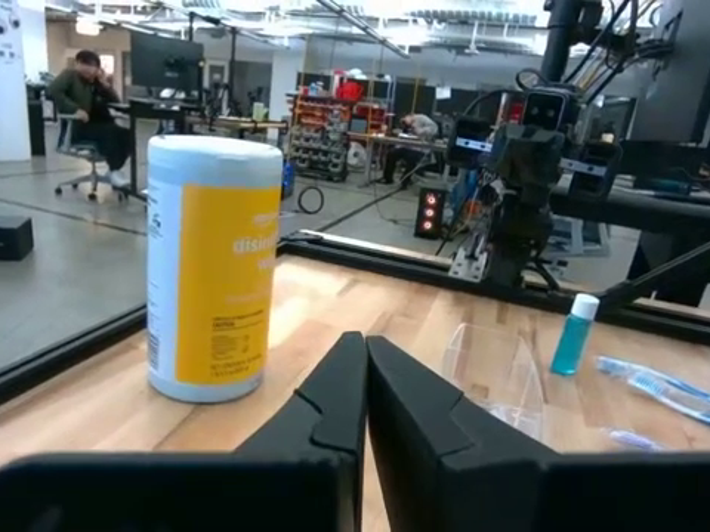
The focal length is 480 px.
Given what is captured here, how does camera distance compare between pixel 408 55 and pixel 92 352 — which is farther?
pixel 408 55

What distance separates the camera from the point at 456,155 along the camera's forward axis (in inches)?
24.77

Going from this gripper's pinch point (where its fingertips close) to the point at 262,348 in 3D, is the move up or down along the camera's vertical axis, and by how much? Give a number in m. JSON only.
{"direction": "down", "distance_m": 0.055}

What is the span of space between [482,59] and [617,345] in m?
5.057

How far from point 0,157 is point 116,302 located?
311.8 centimetres

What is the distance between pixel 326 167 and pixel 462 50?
1.847 meters

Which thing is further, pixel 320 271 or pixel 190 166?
pixel 320 271

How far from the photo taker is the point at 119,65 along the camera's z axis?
15.822 feet

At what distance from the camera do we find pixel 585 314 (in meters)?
0.526

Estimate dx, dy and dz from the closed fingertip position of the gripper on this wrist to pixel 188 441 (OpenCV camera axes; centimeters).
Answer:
(-13.1, 11.5, 24.9)

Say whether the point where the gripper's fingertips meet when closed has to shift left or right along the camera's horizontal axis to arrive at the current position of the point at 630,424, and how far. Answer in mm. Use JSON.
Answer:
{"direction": "right", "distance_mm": 259}

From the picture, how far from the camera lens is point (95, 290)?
2552mm

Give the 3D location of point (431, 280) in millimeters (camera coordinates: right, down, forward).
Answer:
(121, 23, 787)

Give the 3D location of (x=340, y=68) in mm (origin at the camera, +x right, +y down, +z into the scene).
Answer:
(-162, -2147, 5222)

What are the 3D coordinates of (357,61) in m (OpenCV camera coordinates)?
(0.015, -2.209, 5.190)

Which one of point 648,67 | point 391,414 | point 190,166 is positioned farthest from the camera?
point 648,67

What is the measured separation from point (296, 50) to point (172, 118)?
193.2cm

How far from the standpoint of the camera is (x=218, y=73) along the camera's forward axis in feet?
16.440

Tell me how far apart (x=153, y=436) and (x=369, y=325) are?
309 millimetres

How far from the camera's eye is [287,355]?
509mm

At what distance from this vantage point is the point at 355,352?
0.095 meters

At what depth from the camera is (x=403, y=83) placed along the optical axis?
5.031 metres

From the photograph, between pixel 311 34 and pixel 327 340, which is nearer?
pixel 327 340

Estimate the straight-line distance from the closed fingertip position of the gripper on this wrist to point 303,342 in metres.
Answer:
0.440

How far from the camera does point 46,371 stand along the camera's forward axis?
1.314ft

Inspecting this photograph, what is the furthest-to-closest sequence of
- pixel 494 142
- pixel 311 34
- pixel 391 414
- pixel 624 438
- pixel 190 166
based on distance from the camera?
pixel 311 34, pixel 494 142, pixel 624 438, pixel 190 166, pixel 391 414

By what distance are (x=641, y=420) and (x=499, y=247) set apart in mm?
328
